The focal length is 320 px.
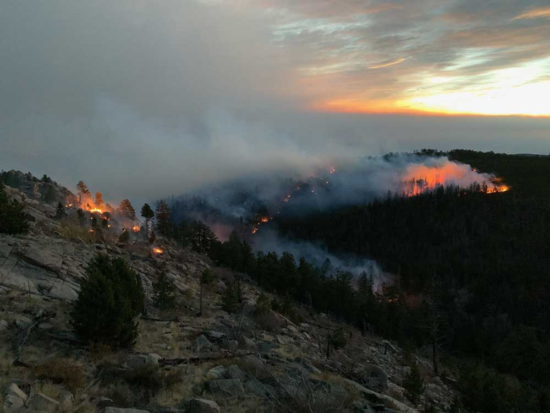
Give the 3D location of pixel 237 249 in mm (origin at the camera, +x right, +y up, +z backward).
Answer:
(-8252, -9457, -70438)

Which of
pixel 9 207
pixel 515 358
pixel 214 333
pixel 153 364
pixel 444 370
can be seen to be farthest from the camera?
pixel 515 358

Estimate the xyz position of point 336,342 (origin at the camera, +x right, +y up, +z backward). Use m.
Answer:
(6.13, -13.56, -32.16)

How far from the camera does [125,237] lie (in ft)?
159

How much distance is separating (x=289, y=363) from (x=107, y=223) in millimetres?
52179

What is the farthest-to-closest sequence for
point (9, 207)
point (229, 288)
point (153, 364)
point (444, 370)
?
point (444, 370), point (229, 288), point (9, 207), point (153, 364)

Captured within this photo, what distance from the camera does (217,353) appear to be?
16766 millimetres

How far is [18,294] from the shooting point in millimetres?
16750

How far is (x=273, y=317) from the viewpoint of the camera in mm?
31859

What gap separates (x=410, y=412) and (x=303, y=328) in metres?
23.9

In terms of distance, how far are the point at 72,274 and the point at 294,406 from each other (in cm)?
1926

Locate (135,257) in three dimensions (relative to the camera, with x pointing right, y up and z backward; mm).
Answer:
(-17656, -6417, -40562)

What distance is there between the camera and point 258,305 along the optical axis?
105 ft

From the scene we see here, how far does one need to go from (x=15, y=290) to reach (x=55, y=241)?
12.4 metres

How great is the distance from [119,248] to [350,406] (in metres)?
37.4

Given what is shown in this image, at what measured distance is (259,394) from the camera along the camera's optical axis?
1232 centimetres

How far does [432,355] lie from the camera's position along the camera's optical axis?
58438 millimetres

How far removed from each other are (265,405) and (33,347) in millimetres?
9078

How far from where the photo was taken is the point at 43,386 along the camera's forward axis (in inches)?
370

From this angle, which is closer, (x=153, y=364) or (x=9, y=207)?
(x=153, y=364)

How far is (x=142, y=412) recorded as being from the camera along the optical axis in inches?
362

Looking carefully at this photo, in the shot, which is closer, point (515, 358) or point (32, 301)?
point (32, 301)

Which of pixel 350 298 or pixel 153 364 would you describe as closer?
pixel 153 364
